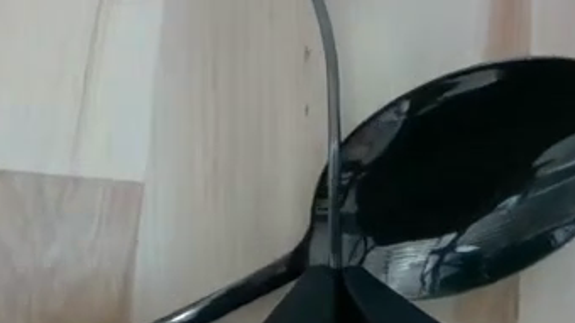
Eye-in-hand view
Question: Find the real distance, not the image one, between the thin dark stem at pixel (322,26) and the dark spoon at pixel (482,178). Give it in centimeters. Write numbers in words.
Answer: five centimetres

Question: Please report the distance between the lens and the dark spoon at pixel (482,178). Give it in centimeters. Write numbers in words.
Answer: eleven centimetres

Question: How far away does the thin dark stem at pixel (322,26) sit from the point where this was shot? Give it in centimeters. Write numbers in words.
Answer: thirteen centimetres

